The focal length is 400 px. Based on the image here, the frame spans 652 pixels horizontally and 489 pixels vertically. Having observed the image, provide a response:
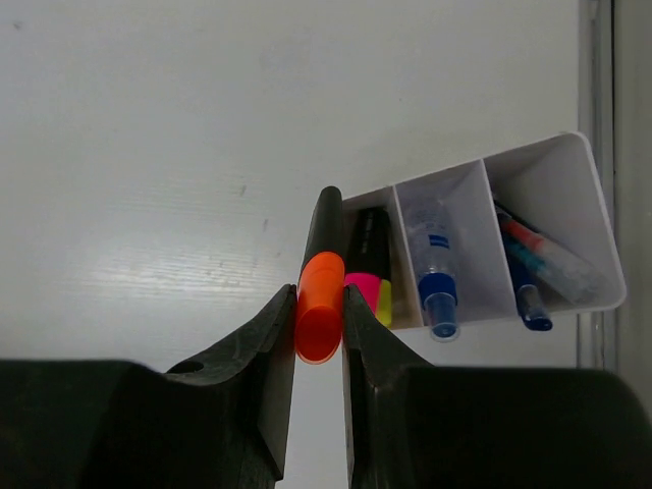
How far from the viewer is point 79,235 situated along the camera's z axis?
0.36m

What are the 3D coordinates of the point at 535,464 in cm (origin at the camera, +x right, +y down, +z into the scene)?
(1.5, 1.6, 2.9)

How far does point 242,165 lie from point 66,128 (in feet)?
0.57

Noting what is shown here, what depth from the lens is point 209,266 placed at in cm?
35.0

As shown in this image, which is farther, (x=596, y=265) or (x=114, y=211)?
(x=114, y=211)

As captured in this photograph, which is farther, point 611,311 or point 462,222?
point 611,311

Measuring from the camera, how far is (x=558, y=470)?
2.9 cm

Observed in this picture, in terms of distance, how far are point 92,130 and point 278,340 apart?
0.37 m

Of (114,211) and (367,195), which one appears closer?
(367,195)

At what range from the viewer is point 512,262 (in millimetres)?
261

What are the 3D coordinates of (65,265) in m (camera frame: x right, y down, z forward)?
(-0.243, 0.021, 0.357)

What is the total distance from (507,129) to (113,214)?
0.36 meters

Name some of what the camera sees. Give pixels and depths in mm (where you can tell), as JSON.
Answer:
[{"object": "clear blue-capped marker", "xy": [437, 280]}, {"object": "orange highlighter", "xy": [319, 306], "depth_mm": 120}, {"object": "yellow highlighter", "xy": [367, 270], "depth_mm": 269}, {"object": "white box", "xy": [555, 178], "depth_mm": 237}]

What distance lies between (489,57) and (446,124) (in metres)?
0.07

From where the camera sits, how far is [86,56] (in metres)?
0.37

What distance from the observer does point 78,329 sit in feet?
1.15

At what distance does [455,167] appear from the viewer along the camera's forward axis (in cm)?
23.8

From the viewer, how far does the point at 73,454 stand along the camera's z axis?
0.097 feet
